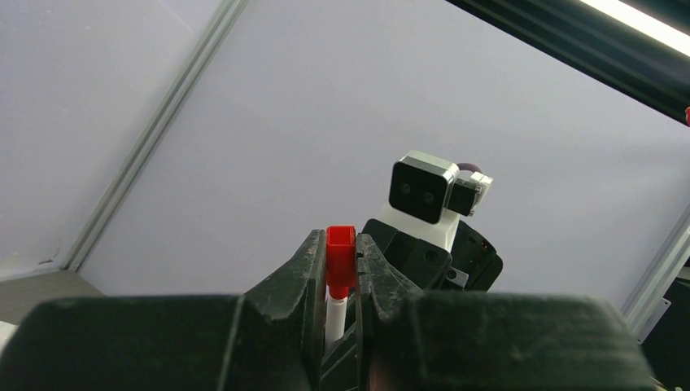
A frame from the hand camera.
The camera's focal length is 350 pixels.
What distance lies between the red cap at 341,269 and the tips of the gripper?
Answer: Approximately 1.4 centimeters.
